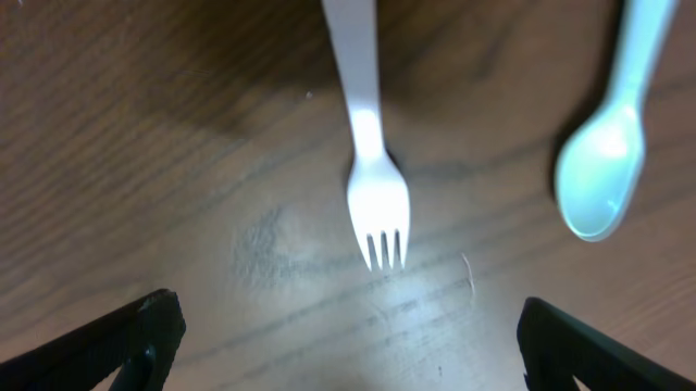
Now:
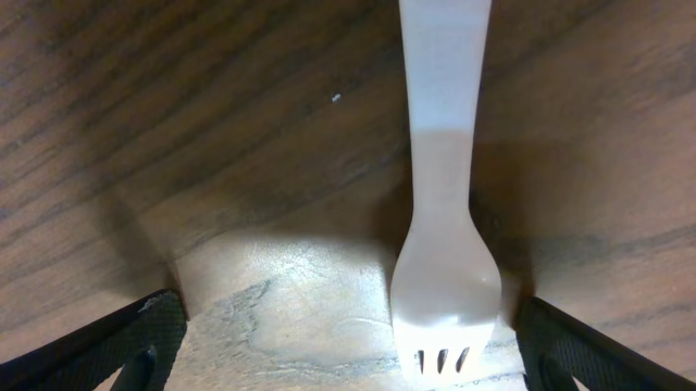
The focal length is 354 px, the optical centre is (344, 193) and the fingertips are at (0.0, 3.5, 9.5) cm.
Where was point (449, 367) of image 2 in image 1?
[391, 251]
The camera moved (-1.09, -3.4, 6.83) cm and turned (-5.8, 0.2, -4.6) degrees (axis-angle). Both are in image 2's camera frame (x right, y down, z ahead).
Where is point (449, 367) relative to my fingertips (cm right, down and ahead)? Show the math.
In image 1: (391, 251)
Lens distortion: small
Without the rotation = (391, 251) rotated by (5.8, -0.2, 4.6) degrees = (386, 218)
Disparity in y = 218 - 367 = -149 px
Pixels from centre = 218 - 193 = 25 px
Depth = (focal length × move down - pixels from centre × move ahead) / disparity = (354 × (-3.4) - 25 × 6.83) / (-149) = (-1203.6 - 170.75) / (-149) = -1374.35 / (-149) = 9.2 cm
Right of the camera = (x - centre x) × depth / focal length = (449 - 344) × 9.2 / 354 = 2.7 cm
Down from the camera = (y - centre y) × depth / focal length = (367 - 193) × 9.2 / 354 = 4.5 cm
Offset = (right, down, depth) - fingertips = (2.7, 4.5, 9.2) - (0.0, 3.5, 9.5) = (2.7, 1.0, -0.3) cm
Would the fingertips close on that exact spot? maybe
